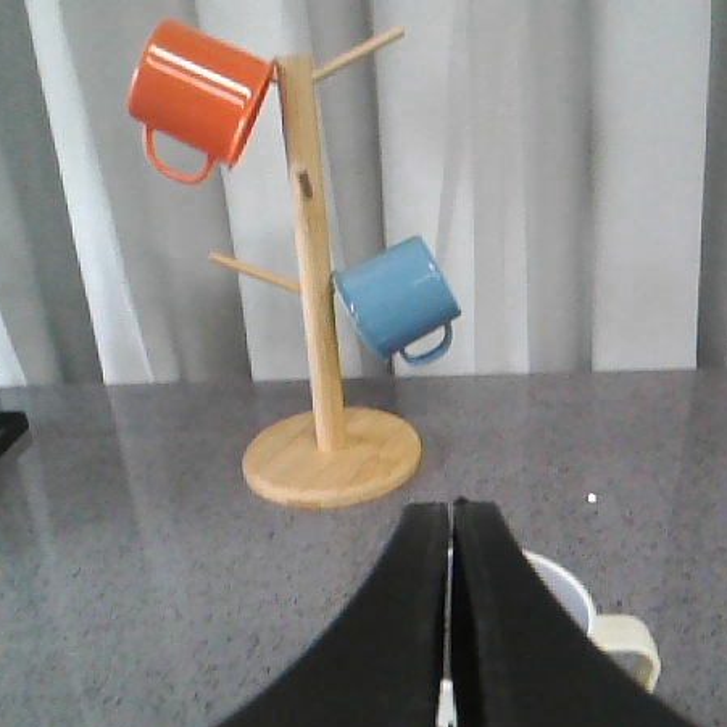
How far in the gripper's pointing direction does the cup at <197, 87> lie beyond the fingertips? ~0.384 m
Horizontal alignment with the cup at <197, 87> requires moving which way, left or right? left
